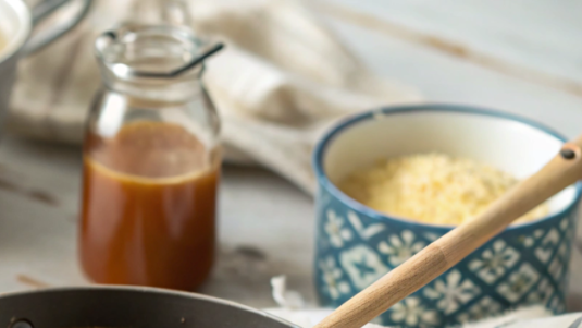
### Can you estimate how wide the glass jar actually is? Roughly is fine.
7 centimetres.

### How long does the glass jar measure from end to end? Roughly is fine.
14 centimetres.

